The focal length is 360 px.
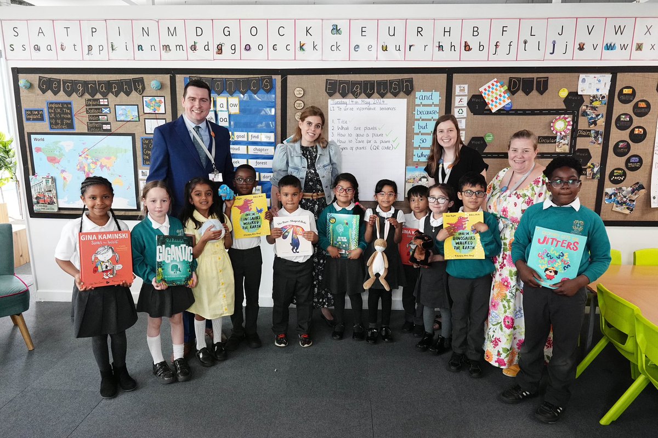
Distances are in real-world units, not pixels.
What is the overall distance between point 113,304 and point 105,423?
678 millimetres

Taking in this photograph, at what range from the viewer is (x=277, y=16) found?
3352 mm

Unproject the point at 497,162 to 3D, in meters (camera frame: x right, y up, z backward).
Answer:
(1.65, 0.55, -3.51)

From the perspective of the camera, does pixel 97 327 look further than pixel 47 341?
No

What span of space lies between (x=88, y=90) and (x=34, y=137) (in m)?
0.77

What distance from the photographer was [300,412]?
2.18m

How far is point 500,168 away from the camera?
11.6 ft

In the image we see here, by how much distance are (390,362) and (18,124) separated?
14.0 ft

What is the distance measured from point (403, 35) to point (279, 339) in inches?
116

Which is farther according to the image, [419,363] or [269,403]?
[419,363]

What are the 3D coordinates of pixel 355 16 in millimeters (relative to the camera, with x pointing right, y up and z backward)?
(248, 1890, -3336)

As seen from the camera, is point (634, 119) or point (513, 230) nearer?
point (513, 230)

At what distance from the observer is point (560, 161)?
77.9 inches

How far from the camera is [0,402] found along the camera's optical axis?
2.26 meters

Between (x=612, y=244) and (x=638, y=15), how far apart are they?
2.14 metres

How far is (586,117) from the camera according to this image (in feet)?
11.1

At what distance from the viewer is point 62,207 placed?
3789mm

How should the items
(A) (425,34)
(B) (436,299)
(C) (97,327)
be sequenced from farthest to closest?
(A) (425,34) > (B) (436,299) > (C) (97,327)

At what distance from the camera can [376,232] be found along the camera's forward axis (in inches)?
112

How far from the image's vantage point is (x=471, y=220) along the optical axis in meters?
2.40

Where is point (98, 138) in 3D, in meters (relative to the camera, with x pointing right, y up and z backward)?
(-2.36, 0.83, -3.65)

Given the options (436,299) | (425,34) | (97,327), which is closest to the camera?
(97,327)

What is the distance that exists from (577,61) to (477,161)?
159cm
